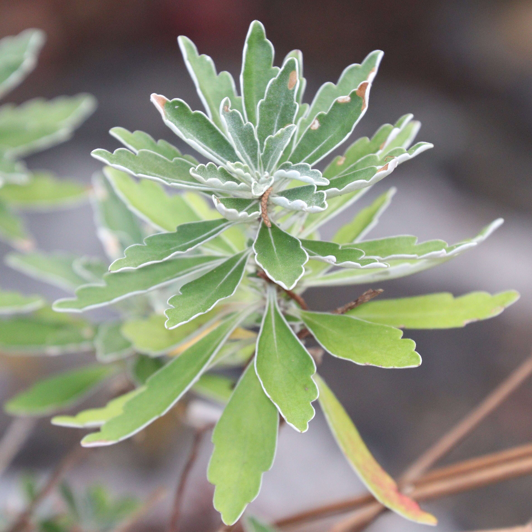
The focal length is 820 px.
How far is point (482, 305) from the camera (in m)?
0.161
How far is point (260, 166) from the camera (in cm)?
15.0
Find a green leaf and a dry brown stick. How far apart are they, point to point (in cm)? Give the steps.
Green leaf: at (434, 310), depth ≈ 16.4 cm
Dry brown stick: at (346, 307), depth ≈ 16.0 cm
Offset in the image plane ≈ 1.8 cm
Depth offset = 16.4 − 16.0 = 0.4 cm
Distance = √(offset in the image plane² + depth offset²) = √(1.8² + 0.4²) = 1.8 cm
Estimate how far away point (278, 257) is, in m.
0.143
